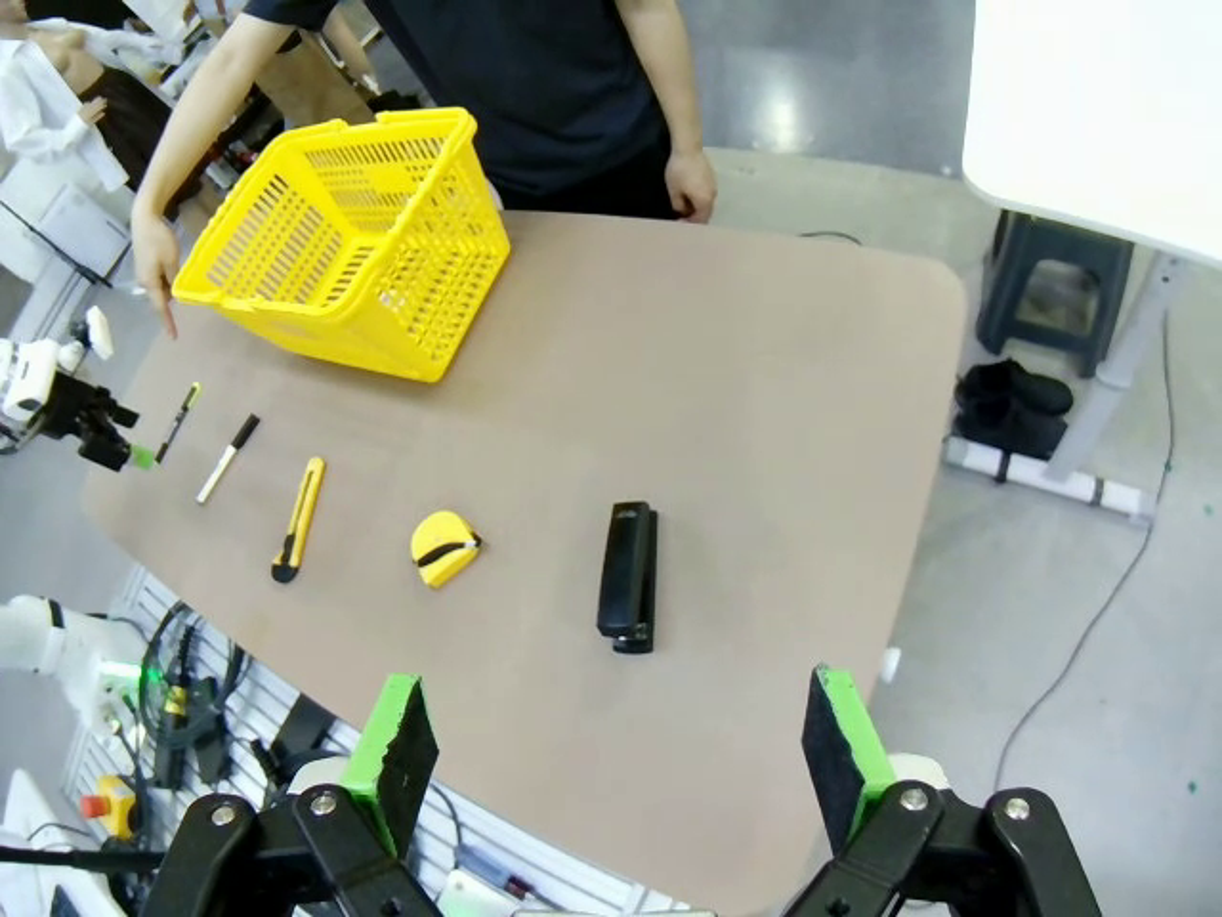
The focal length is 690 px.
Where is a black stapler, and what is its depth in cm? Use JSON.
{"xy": [631, 564], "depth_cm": 52.8}
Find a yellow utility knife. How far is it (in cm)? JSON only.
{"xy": [287, 564], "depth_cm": 68.5}
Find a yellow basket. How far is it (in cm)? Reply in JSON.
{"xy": [350, 239], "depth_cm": 86.2}
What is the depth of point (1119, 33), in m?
0.640
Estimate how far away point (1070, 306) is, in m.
1.404
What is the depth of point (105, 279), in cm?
312.7
